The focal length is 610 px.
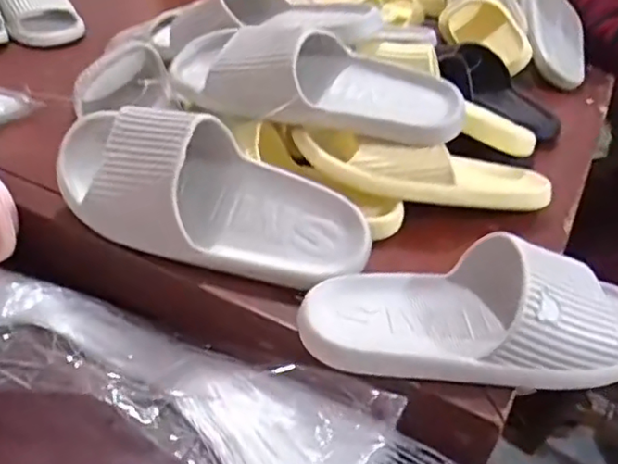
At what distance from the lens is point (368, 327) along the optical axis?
46.1 centimetres

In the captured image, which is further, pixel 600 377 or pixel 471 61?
pixel 471 61

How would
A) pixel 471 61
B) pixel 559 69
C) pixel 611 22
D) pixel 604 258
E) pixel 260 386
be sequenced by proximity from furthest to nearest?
1. pixel 604 258
2. pixel 611 22
3. pixel 559 69
4. pixel 471 61
5. pixel 260 386

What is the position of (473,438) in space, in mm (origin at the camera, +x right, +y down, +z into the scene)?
(119, 149, 444)

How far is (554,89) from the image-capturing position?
916mm

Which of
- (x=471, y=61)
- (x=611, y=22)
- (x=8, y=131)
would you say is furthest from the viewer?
(x=611, y=22)

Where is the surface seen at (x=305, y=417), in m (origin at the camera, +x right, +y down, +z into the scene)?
(-0.003, 0.140, 0.463)

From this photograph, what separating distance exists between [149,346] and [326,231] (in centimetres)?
17.8

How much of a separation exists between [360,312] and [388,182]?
0.509 ft

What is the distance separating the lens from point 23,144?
2.126ft

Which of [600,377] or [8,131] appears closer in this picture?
[600,377]

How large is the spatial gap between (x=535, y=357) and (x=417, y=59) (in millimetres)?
339

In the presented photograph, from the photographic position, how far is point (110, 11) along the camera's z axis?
1474 millimetres

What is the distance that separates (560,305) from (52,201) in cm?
44.9

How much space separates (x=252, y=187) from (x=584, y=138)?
1.645 ft

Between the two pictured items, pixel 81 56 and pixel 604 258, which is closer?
pixel 81 56

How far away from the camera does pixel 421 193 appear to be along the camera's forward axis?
0.58 m

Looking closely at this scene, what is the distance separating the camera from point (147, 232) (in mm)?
503

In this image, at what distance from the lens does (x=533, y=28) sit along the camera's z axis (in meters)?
0.97

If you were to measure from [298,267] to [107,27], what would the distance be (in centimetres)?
120.6

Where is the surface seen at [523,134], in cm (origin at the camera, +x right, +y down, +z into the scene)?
(24.1, -10.9, 68.6)

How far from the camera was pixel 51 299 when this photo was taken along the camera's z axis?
0.53 metres

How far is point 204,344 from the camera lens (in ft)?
1.70
